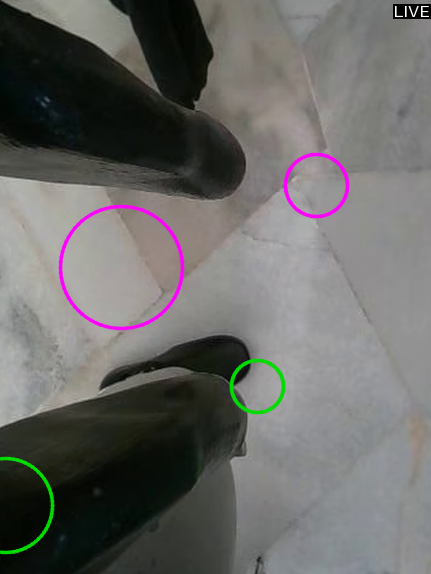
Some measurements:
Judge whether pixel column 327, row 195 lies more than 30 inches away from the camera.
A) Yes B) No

B

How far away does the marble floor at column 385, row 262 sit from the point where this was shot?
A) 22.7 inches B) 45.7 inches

A

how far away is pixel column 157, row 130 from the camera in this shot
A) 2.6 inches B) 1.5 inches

A

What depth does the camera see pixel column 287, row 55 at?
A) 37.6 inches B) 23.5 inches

B

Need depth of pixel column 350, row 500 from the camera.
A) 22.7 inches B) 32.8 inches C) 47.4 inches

A

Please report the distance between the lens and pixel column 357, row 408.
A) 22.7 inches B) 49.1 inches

A

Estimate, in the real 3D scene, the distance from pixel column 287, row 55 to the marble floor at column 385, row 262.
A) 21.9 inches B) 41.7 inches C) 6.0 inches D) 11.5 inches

D

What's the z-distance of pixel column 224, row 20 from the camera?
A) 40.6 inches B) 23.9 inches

B

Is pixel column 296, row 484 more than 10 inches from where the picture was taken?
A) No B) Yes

B

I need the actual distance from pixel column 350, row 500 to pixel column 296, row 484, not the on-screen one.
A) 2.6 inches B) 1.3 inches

A

